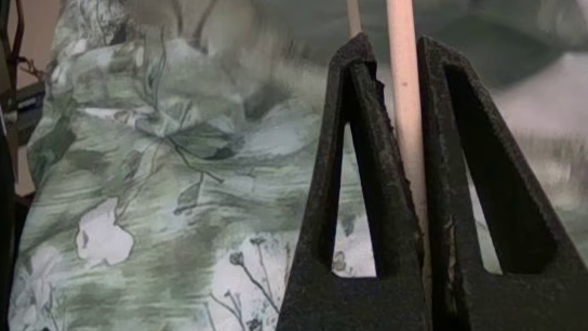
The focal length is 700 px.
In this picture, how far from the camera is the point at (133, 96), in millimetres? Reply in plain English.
Somewhere near 430 millimetres.

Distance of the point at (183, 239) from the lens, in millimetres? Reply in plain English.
That's 372 millimetres.

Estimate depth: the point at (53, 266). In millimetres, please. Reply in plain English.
Close to 423 millimetres.

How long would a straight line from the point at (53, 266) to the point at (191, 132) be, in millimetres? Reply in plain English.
It comes to 112 millimetres.

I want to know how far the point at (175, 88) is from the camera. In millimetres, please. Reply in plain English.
That's 420 millimetres.

